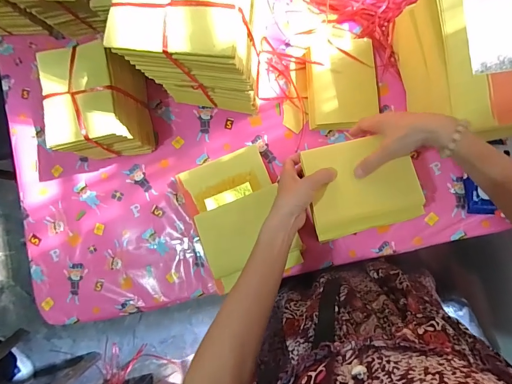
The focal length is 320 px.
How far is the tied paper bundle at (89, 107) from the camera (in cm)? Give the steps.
Endpoints: (42, 99), (147, 99)
Actual size ≈ 18.6 cm
Size in the image = 147 - 42 = 105 px
Depth = focal length · actual size / size in the image = 320 · 18.6 / 105 = 56.7 cm
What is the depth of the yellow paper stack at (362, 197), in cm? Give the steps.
Endpoints: (312, 215), (421, 187)
Actual size ≈ 16.7 cm
Size in the image = √((421 - 312)² + (215 - 187)²) = 113 px
Depth = focal length · actual size / size in the image = 320 · 16.7 / 113 = 47.3 cm
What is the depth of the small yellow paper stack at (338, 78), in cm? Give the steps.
Endpoints: (342, 38), (341, 129)
Actual size ≈ 17.0 cm
Size in the image = √((342 - 341)² + (129 - 38)²) = 91 px
Depth = focal length · actual size / size in the image = 320 · 17.0 / 91 = 59.8 cm
